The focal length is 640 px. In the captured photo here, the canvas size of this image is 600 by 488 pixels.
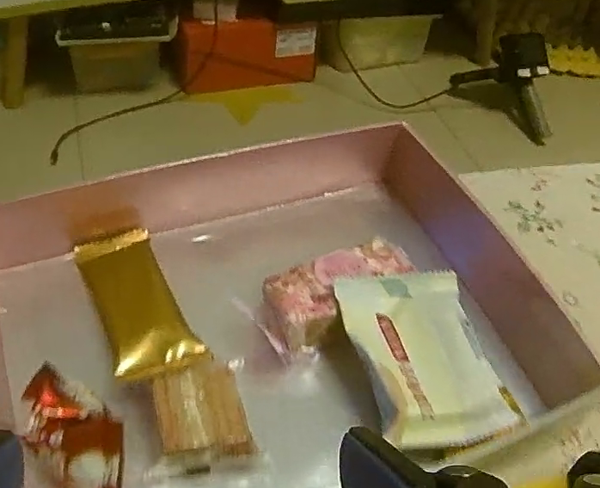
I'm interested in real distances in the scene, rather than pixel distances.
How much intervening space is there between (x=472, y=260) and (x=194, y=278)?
5.89 inches

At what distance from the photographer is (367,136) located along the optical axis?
0.37 m

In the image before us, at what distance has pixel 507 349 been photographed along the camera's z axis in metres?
0.32

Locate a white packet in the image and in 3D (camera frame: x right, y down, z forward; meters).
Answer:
(424, 372), at (0.054, 0.054, 0.270)

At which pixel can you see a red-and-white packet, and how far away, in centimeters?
[76, 445], 22.1 centimeters

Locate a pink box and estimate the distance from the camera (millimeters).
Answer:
[492, 243], 323 millimeters

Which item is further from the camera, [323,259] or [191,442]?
[323,259]

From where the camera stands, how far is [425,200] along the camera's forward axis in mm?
369

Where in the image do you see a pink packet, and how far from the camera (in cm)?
(321, 294), 29.6 cm

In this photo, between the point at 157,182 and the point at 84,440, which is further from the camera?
the point at 157,182

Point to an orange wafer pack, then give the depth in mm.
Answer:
(205,419), 249 mm

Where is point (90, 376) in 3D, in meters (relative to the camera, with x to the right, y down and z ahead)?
(-0.097, 0.062, 0.283)

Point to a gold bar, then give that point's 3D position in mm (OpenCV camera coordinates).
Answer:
(136, 307), at (-76, 30, 291)

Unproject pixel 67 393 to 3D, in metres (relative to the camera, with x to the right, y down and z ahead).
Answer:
(-0.090, 0.059, 0.235)

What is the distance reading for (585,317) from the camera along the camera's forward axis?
0.35 metres

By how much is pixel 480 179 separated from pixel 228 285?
0.20m

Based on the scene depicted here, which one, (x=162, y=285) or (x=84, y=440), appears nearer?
(x=84, y=440)

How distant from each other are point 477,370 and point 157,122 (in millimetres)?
816

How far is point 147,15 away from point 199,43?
0.10 metres

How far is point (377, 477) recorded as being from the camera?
0.12 metres

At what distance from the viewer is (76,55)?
0.96 m

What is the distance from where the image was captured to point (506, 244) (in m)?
0.31

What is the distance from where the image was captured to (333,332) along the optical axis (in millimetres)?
297
